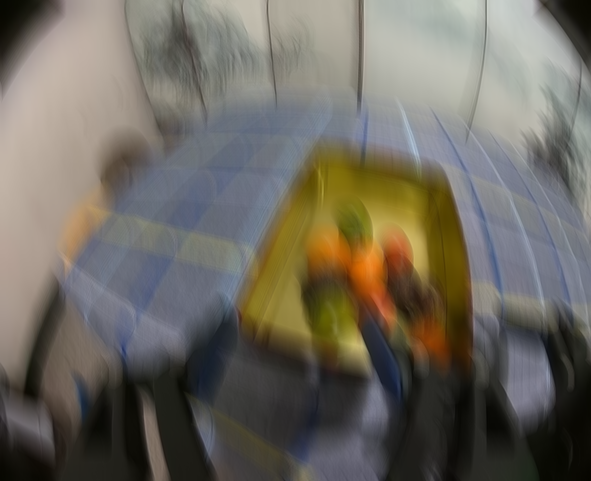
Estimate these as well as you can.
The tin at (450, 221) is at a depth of 21 cm.
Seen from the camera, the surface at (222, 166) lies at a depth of 35 cm.
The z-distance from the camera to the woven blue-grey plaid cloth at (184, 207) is 29 cm.
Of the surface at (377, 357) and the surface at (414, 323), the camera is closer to the surface at (377, 357).
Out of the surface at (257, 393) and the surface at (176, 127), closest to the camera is the surface at (257, 393).
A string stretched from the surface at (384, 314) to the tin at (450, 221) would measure 14 cm.
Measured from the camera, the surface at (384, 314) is 17 cm away.
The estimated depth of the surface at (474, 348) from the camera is 16 cm.
